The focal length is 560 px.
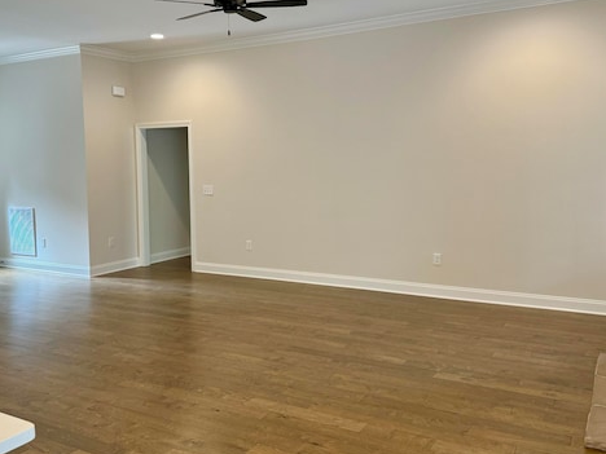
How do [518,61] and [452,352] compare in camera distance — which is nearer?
[452,352]

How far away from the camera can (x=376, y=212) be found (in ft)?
20.0

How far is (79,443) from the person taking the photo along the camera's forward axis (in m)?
2.88

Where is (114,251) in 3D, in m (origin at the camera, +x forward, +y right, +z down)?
(7.53, -2.57, 0.33)

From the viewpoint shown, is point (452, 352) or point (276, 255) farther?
point (276, 255)

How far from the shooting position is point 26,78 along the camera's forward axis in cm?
739

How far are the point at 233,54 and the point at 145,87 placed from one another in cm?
150

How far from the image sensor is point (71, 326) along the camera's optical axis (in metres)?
4.94

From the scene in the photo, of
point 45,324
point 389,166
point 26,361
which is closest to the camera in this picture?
point 26,361

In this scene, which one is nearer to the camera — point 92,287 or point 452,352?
point 452,352

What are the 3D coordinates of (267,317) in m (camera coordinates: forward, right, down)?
(5.17, -0.33, 0.83)

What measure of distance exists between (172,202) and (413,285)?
404cm

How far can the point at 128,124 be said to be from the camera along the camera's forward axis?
298 inches

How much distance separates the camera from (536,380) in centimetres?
365

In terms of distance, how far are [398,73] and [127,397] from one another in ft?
13.6

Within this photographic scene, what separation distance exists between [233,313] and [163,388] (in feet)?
5.84

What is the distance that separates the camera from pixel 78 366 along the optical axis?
3952mm

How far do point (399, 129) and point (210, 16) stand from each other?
228 cm

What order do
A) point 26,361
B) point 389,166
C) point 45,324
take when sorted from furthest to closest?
point 389,166, point 45,324, point 26,361

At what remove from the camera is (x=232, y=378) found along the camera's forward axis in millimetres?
3722

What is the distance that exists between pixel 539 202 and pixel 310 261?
2581 millimetres

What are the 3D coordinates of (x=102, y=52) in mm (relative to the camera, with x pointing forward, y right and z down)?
(7093, -2611, -2282)

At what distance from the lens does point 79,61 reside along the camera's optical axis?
687cm
